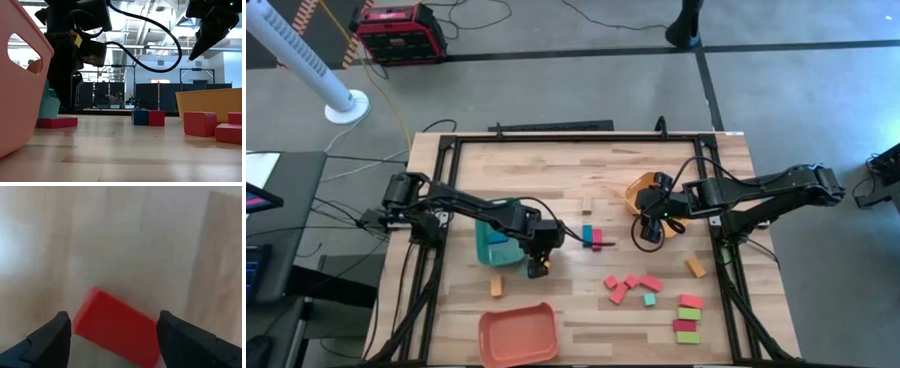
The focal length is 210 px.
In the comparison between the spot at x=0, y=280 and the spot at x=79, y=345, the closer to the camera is the spot at x=0, y=280.
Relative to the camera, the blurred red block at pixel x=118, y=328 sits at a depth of 12.4 centimeters.
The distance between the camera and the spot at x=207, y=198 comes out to 14.8 centimeters.
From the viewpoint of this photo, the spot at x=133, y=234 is 13.5 centimeters away.
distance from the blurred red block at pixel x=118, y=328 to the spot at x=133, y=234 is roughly 6.0 centimeters
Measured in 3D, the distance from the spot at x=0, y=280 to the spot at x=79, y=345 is 6.4 centimeters.
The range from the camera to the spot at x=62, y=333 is 8.2 centimeters.
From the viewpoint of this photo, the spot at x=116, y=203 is 12.8 centimeters away.
